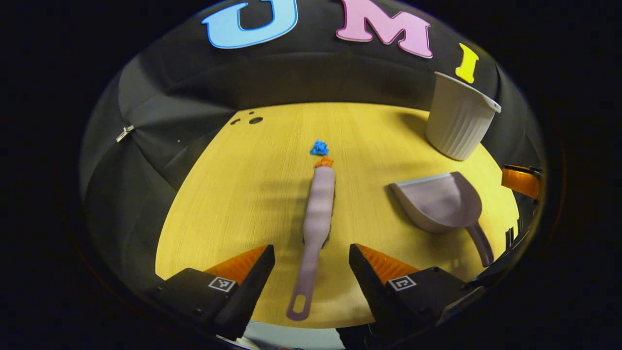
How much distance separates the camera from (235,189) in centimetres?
30.5

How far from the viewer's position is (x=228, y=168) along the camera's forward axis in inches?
13.78

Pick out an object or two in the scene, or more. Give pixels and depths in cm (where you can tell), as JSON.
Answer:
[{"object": "broom", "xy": [316, 214]}, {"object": "orange scrap", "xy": [324, 162], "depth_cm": 31.7}, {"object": "table", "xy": [233, 194], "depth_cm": 29.6}]

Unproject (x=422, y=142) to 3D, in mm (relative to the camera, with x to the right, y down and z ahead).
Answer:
(349, -124, 383)

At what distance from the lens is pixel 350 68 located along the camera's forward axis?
0.426 metres

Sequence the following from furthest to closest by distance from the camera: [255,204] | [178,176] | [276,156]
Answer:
1. [178,176]
2. [276,156]
3. [255,204]

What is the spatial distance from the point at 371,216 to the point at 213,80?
0.787 meters

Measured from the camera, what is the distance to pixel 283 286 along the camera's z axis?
17.4 cm

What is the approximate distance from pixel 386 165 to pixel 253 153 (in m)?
0.328

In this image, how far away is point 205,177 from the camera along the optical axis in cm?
33.6

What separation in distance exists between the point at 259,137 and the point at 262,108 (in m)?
0.291

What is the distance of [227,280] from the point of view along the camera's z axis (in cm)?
6.6

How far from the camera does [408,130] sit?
42.7 centimetres

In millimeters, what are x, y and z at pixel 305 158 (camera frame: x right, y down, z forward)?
(-12, -49, 356)

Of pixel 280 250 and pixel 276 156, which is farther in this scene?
pixel 276 156

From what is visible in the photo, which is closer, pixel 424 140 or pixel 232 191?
pixel 232 191

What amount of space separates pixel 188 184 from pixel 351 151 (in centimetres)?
43.8

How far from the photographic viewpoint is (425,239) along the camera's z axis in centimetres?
19.7
